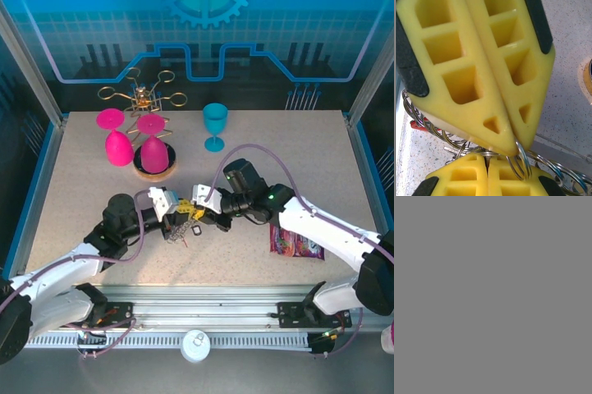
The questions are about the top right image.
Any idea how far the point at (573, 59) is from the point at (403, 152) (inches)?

About 16.0 inches.

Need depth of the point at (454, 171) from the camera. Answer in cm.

About 6.9 centimetres.

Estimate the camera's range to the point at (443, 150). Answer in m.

About 0.262 metres.

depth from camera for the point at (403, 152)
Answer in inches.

About 9.9 inches.

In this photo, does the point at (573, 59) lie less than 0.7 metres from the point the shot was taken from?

Yes.

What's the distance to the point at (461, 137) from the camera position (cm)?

About 5.4 centimetres.

